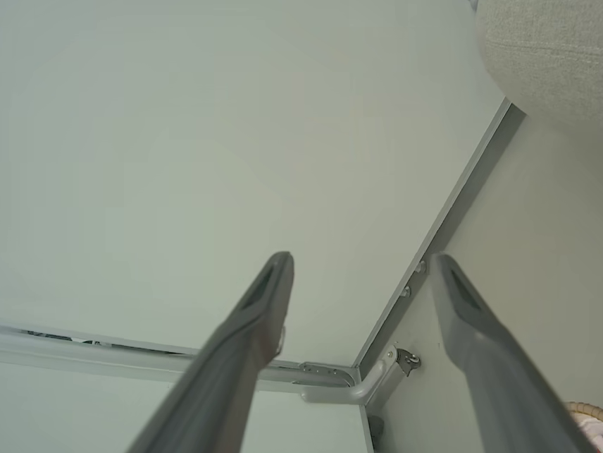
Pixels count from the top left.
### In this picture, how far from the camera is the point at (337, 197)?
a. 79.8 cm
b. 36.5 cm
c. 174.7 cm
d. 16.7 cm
a

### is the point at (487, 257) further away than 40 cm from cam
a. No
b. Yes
b

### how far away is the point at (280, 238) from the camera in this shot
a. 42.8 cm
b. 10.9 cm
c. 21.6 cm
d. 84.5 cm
d

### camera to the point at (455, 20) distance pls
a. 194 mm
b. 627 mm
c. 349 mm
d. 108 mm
b

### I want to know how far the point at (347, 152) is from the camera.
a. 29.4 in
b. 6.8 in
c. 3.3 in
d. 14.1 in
a

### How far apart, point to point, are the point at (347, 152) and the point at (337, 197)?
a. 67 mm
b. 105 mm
b

